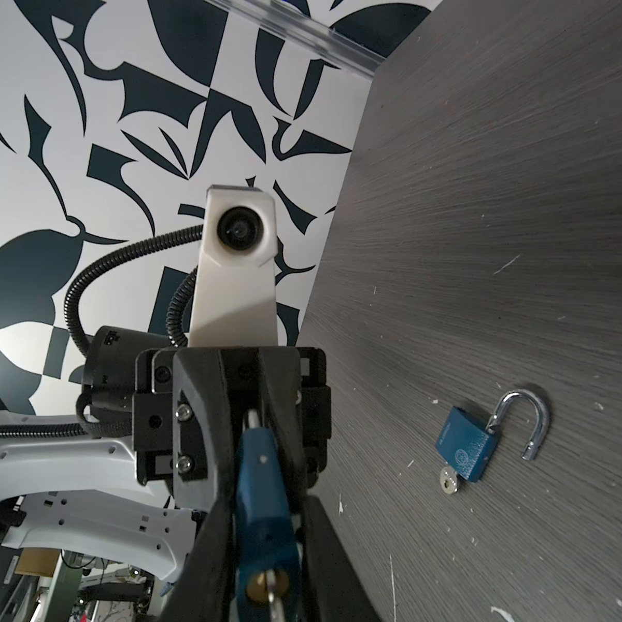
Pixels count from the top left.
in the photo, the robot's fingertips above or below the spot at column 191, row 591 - Above.
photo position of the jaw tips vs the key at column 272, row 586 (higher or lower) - Higher.
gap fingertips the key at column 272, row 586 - 0.8 inches.
